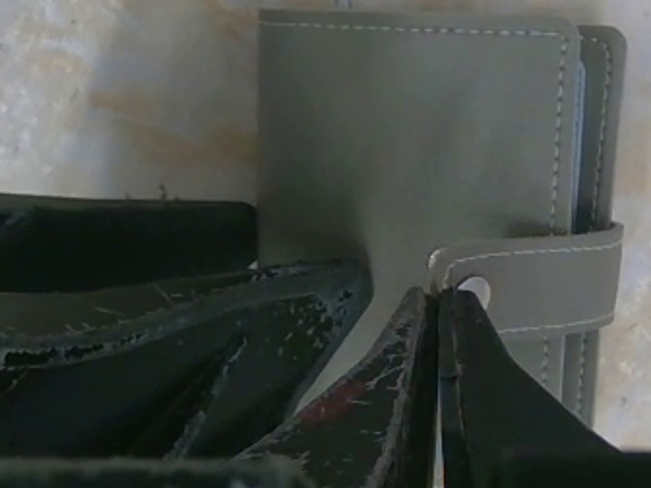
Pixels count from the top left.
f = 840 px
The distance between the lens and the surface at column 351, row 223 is 18 cm.
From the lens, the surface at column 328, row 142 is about 18 cm away.
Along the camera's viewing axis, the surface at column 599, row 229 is 17 cm out.
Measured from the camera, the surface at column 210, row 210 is 19 cm away.
